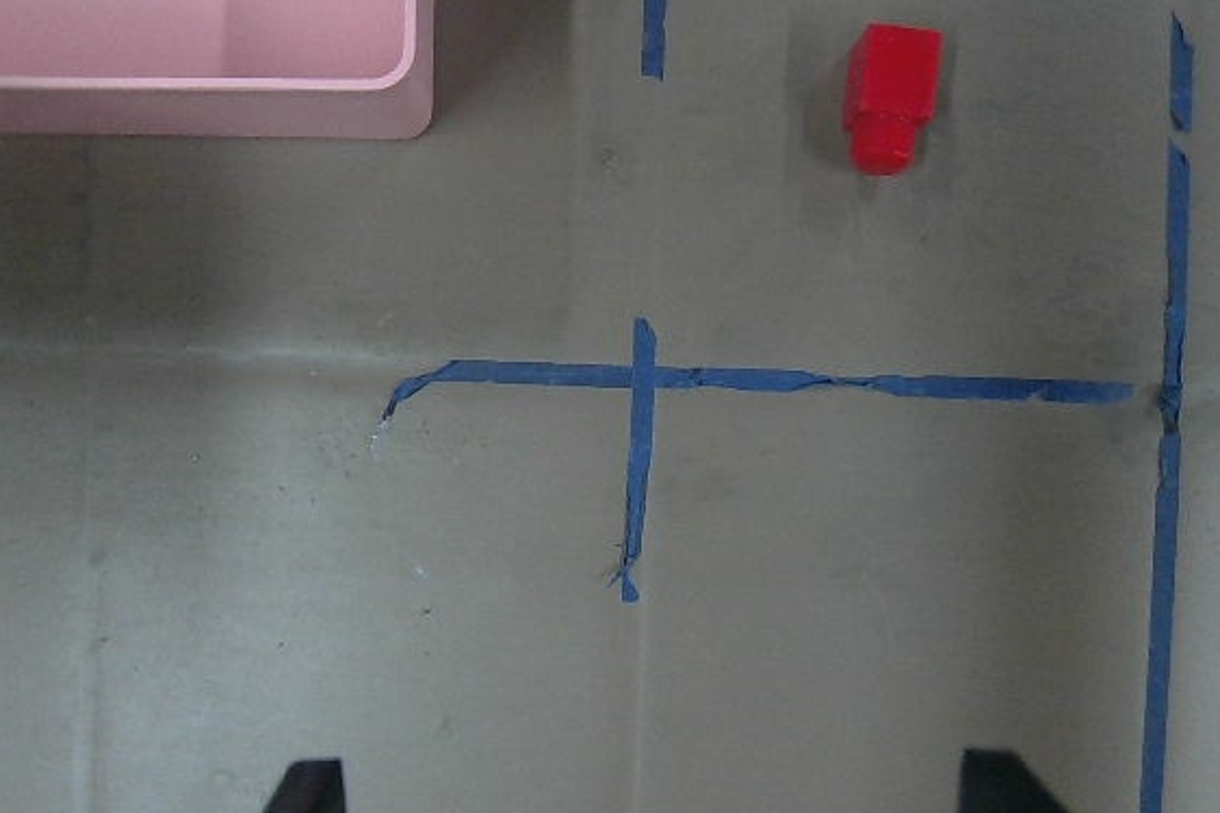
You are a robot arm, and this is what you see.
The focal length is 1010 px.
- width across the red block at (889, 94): 3.6 cm
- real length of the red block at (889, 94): 6.1 cm
